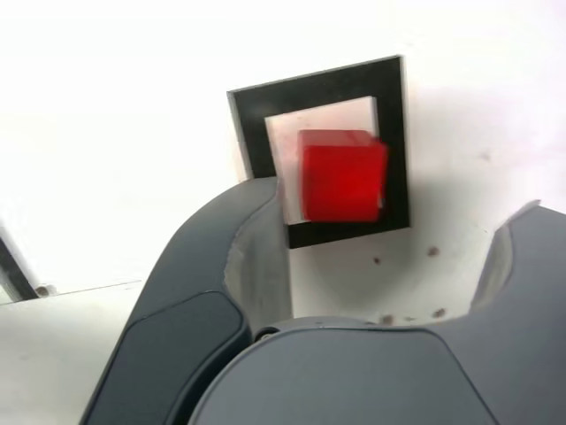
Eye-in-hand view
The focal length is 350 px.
### Report the point-to-point distance between pixel column 363, row 62 and pixel column 80, row 179. (in m) No need to be exact. Number only.
0.18

### Would you say pixel column 170, row 220 lies more than 0.5 m from where the camera is? Return a boolean.
False

### Which is nearer in depth, pixel column 208, row 134 or pixel column 303, row 266?
pixel column 208, row 134

### What's the camera's distance to pixel column 363, row 62? (in m) No need to be exact. Number only.
0.19

